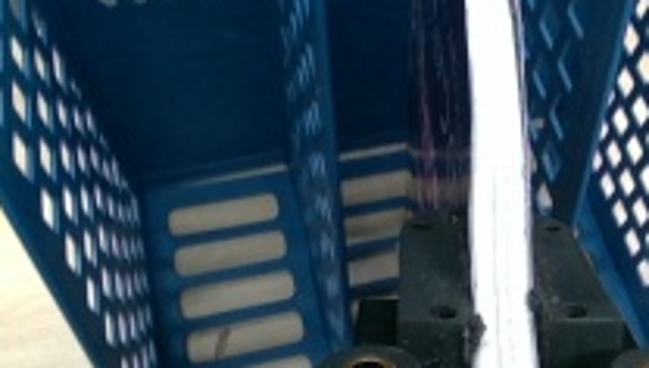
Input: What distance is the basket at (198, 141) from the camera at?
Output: 36.9 cm
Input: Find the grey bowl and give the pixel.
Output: I can't see the grey bowl here.
